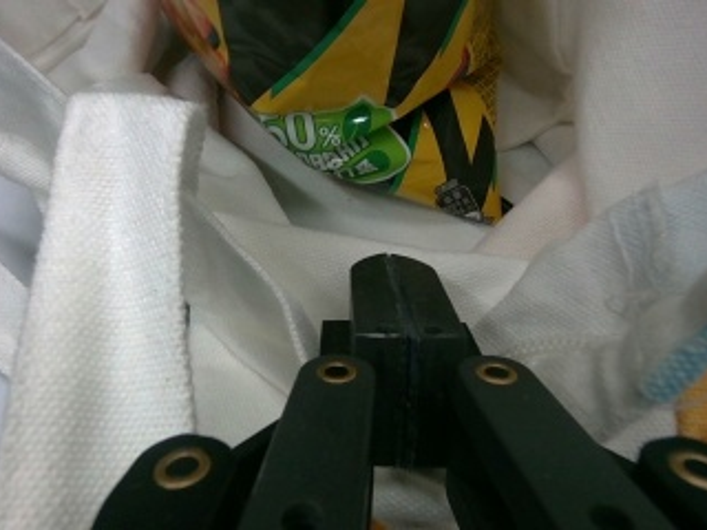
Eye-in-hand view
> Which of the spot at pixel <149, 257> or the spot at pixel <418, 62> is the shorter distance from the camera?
spot at pixel <149, 257>
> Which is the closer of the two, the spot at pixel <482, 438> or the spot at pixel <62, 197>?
spot at pixel <482, 438>
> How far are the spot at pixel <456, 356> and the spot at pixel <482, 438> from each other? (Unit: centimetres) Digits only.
1.8
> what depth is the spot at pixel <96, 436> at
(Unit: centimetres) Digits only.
8.5
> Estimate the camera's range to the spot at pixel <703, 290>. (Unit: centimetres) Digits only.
9.0
